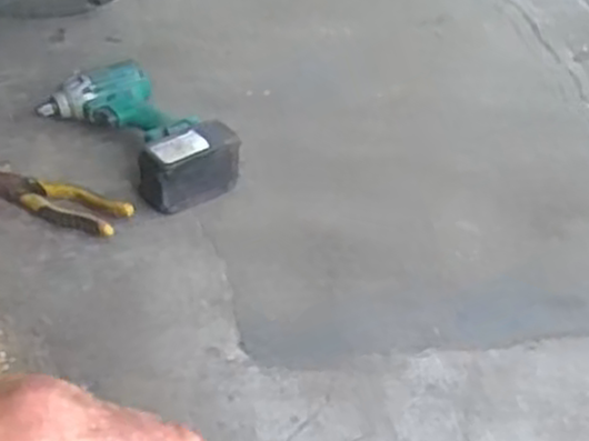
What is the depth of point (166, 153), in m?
0.943
